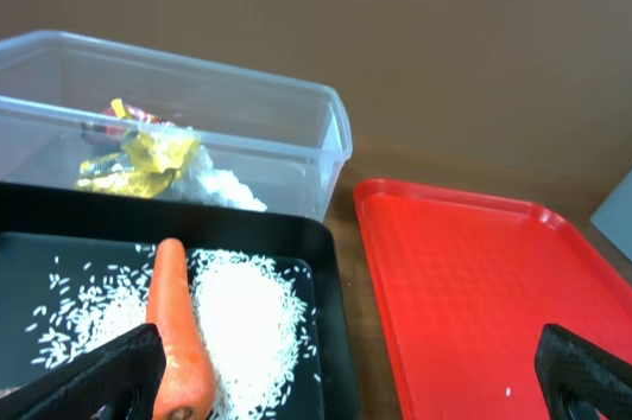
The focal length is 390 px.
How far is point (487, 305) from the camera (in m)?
0.359
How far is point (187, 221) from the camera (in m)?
0.314
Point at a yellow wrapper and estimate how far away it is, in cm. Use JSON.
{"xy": [132, 183], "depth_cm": 31.7}
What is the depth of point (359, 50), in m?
0.550
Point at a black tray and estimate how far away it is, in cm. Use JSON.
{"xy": [35, 222], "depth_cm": 29.3}
